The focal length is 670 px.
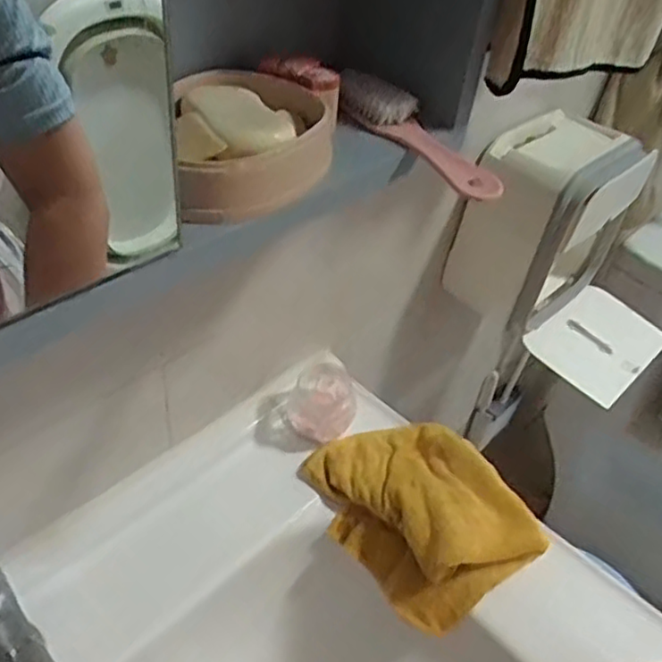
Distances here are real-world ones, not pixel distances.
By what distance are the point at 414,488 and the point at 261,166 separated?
0.358 m

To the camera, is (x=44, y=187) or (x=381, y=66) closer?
(x=381, y=66)

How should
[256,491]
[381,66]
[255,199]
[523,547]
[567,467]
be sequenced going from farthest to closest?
[567,467] → [256,491] → [523,547] → [381,66] → [255,199]

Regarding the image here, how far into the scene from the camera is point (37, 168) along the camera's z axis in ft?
1.913

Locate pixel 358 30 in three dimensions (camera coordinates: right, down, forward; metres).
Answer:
(0.019, -0.207, 0.464)

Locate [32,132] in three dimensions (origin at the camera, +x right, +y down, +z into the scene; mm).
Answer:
(-254, -169, 572)

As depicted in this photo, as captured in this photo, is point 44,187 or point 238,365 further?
point 238,365

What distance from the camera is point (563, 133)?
0.846 meters

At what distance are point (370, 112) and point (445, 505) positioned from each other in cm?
33.6

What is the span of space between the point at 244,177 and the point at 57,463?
352mm

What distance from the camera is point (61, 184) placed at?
586 mm

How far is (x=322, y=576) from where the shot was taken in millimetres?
628

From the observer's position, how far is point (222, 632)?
0.625 m

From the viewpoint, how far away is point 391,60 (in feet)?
1.507

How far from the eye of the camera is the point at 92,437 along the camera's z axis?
572 mm

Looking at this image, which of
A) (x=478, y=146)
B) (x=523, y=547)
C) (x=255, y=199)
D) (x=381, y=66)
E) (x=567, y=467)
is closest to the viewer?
(x=255, y=199)

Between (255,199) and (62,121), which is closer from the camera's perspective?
(255,199)

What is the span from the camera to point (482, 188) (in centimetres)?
39.5

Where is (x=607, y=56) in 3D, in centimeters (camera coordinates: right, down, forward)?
(24.4, -24.2, 59.5)

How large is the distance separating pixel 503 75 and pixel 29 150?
39.6 cm

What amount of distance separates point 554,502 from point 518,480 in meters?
0.098

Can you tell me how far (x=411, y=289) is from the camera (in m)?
0.858

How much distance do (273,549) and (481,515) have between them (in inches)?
7.83
